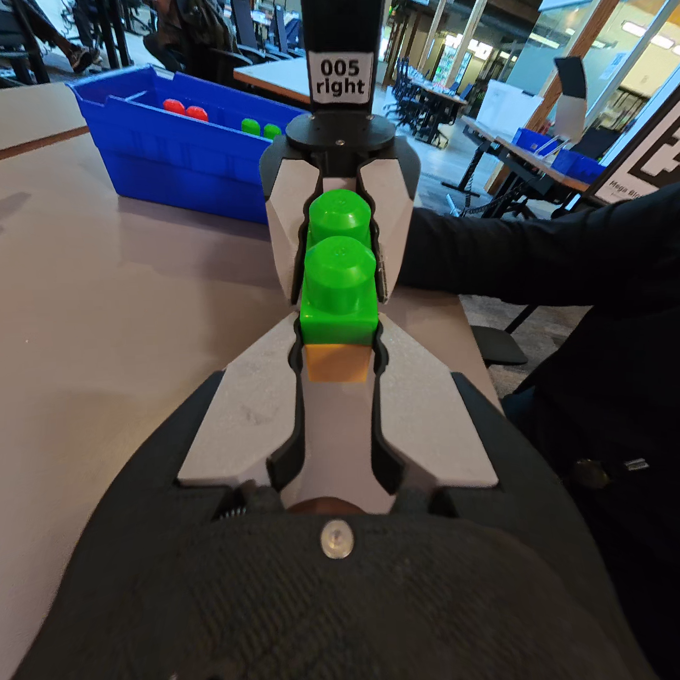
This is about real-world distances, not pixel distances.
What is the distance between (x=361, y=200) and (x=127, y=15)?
21.168 ft

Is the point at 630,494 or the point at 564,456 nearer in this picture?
the point at 630,494

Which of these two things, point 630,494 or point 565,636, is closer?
point 565,636

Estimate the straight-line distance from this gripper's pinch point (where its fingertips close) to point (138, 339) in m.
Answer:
0.171

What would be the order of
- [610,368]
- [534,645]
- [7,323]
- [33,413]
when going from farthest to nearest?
1. [610,368]
2. [7,323]
3. [33,413]
4. [534,645]

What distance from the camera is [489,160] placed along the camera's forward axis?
4.676 metres

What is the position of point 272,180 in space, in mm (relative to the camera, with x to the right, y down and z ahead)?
(-39, -92, 164)

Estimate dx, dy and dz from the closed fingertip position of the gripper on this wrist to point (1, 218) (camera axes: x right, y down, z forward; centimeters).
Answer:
(-32.1, -10.1, 11.8)

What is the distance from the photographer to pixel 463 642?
0.039m

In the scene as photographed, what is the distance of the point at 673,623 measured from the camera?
246mm

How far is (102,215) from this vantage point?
1.025 ft

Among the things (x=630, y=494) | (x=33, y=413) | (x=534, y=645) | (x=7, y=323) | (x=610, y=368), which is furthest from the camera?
(x=610, y=368)

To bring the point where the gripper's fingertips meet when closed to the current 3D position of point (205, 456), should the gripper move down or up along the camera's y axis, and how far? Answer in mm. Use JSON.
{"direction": "down", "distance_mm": 42}

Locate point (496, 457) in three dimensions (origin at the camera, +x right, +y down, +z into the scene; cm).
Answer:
(3.7, 2.8, 6.8)

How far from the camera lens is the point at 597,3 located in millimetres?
2712

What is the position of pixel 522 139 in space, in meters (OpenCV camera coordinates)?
(1.441, -1.589, 2.256)

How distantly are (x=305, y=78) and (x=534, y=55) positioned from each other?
489.1 cm

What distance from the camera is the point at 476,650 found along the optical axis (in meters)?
0.039

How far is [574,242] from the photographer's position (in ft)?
1.121

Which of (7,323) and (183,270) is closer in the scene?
(7,323)

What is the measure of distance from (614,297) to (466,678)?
0.442 m

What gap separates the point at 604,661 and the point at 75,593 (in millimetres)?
79

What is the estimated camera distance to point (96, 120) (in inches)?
11.22

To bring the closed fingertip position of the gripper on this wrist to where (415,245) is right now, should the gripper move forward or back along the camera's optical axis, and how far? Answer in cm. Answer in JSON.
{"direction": "forward", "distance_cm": 18.3}

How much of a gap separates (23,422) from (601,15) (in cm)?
488.0

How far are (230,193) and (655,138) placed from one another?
1.005 meters

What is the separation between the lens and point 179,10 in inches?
61.41
